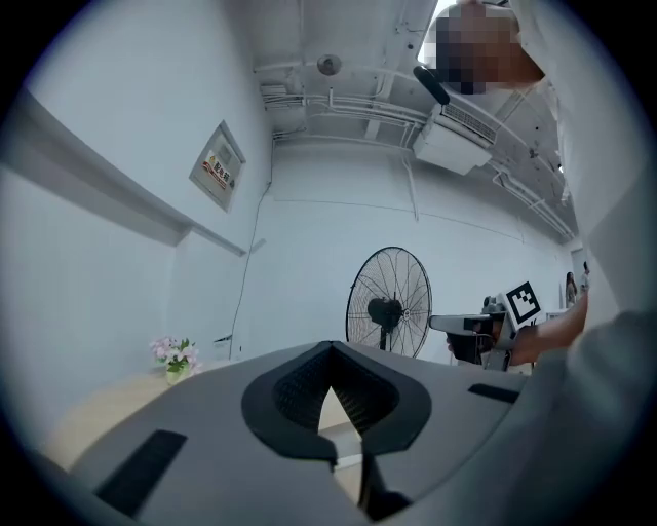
Q: What's the distance from my viewpoint to the spot at <275, 147>, in cm? A rough figure will do. Don't use digits.
A: One hundred eighty-two centimetres.
Q: Quick one: the spot at <247, 354> or the spot at <463, 296>, which is farther out from the camera?
A: The spot at <463, 296>.
Q: What's the depth of the spot at <323, 305> in this frame, in cm? A rough figure will do. Don't use digits.
A: One hundred fifty centimetres.
Q: Tell which is farther away: the spot at <319, 210> or the spot at <230, 195>.
A: The spot at <319, 210>.
Q: Report the point-to-point distance between the spot at <319, 210> and the spot at <230, 195>. In cm, please. A rough figure will do. Don't use digits.
A: Ninety-three centimetres.
